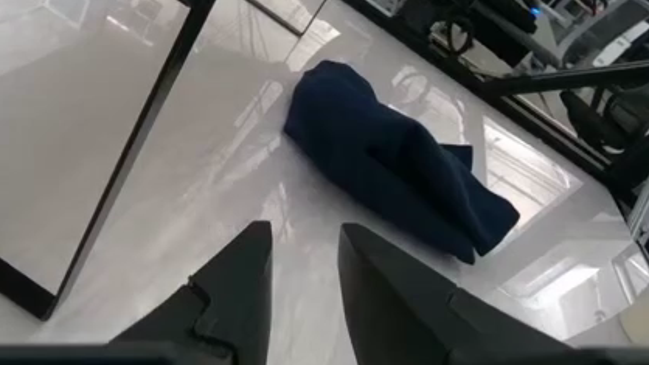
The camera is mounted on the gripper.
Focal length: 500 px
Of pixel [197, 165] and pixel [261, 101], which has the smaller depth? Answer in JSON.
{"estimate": "pixel [197, 165]"}
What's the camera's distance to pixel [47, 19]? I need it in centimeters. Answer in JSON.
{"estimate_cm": 25.7}
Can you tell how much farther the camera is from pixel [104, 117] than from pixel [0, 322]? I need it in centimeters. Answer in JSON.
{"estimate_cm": 8.2}
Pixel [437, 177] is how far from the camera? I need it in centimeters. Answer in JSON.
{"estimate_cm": 36.4}
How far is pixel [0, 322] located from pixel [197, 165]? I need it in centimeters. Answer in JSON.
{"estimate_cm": 12.1}
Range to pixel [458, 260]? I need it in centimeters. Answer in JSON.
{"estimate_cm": 36.3}
